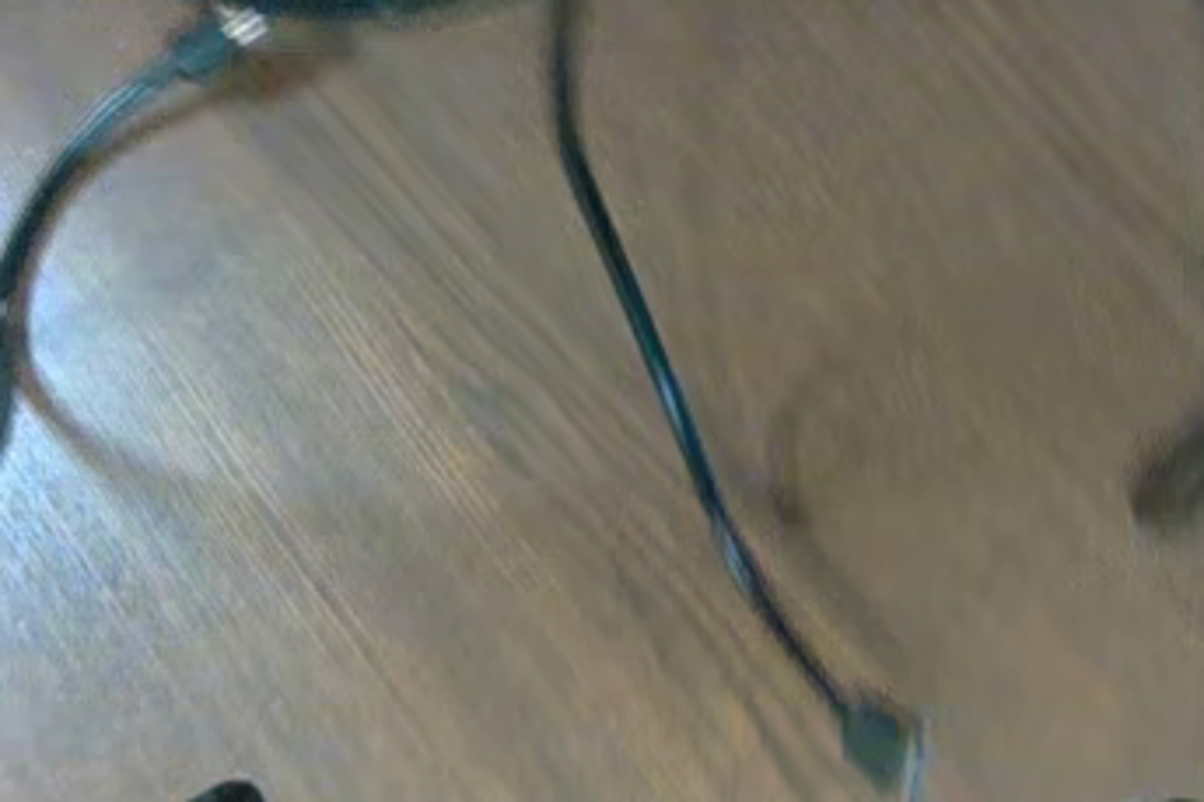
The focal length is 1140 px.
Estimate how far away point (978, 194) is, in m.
0.323
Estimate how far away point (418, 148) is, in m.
0.334
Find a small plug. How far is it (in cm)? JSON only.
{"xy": [887, 737], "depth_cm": 30.0}
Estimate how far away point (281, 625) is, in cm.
31.3
